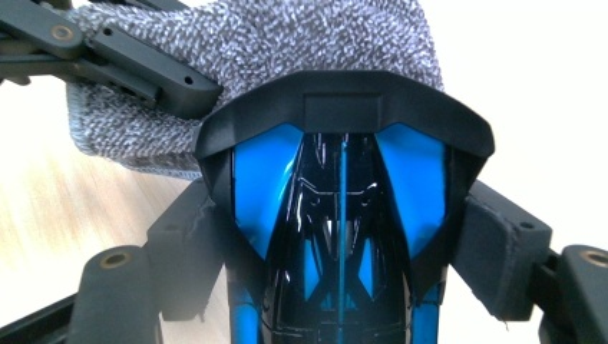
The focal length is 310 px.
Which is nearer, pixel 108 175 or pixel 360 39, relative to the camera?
pixel 360 39

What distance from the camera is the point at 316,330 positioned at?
0.075m

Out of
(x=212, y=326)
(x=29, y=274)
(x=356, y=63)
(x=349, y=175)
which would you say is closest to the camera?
(x=349, y=175)

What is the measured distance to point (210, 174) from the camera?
0.069m

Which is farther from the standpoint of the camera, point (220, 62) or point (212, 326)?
point (212, 326)

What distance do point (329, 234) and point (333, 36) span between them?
7.5 centimetres

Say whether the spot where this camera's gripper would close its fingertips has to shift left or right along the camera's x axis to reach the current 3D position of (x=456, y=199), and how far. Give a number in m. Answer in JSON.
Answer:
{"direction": "right", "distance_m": 0.026}

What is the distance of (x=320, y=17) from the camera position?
11.0cm

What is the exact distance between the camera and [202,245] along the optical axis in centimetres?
6.6

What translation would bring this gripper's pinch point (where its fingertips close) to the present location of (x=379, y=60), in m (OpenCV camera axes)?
(0.020, -0.048, 0.005)

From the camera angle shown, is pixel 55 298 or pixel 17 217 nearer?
pixel 55 298

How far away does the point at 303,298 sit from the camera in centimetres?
7.4

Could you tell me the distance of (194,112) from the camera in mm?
111

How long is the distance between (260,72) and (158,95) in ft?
0.116

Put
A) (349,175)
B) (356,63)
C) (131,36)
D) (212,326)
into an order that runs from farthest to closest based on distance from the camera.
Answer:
1. (212,326)
2. (356,63)
3. (131,36)
4. (349,175)

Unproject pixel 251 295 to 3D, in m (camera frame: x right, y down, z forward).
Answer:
(-0.012, 0.029, 0.073)

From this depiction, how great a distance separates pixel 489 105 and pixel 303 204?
0.212 m

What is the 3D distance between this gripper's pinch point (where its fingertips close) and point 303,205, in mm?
41

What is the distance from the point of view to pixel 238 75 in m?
0.108

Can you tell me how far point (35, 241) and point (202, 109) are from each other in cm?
18.7

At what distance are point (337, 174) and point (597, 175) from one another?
219 millimetres

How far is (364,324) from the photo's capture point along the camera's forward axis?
0.074 metres

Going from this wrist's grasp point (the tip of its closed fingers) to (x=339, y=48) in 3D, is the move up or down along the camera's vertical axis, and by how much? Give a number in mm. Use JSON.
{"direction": "up", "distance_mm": 52}

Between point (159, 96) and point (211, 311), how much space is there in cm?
13.0

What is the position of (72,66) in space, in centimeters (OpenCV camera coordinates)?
(-7.1, -3.2, 9.6)

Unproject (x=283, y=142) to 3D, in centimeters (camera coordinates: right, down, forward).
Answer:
(-0.5, -0.7, 7.0)

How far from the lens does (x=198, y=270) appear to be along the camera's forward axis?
2.53 inches
